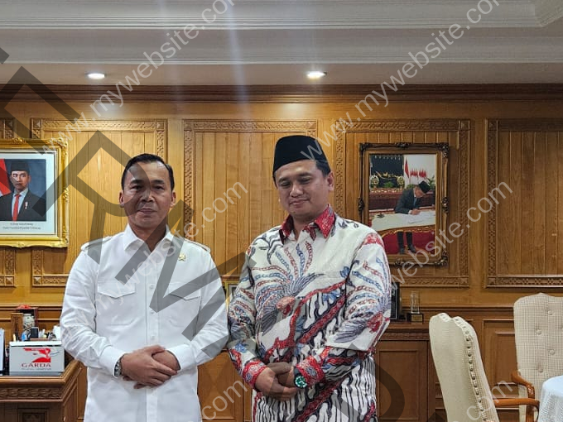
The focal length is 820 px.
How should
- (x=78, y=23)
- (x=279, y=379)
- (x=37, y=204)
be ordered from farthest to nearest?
(x=37, y=204)
(x=78, y=23)
(x=279, y=379)

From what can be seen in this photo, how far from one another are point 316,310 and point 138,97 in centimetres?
424

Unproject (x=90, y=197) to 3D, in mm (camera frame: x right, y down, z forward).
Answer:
(-1492, -107, 6251)

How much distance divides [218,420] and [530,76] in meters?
3.44

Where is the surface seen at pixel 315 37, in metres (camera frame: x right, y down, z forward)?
(0.21, -1.14, 5.57)

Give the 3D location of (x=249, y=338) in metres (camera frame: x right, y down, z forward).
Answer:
(-0.10, 0.41, 2.59)

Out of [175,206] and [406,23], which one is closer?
[406,23]

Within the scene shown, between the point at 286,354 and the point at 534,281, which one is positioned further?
the point at 534,281

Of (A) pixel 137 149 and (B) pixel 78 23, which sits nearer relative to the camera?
(B) pixel 78 23

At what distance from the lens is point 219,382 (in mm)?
6045

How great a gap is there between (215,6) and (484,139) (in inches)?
101

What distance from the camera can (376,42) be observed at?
5.67 meters

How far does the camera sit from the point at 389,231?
6542 millimetres

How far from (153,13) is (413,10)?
5.33 ft

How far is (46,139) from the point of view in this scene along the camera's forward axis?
6240 mm

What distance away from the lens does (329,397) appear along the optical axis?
2404 millimetres

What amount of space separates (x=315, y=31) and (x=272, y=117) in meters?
1.19

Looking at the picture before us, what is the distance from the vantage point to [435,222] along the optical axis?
660 cm

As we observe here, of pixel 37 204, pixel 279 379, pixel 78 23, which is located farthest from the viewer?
pixel 37 204

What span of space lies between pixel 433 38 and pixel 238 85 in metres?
1.52

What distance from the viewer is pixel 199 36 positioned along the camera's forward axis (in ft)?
17.8

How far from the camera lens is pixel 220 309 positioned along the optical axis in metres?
2.58

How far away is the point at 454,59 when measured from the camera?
5.92m
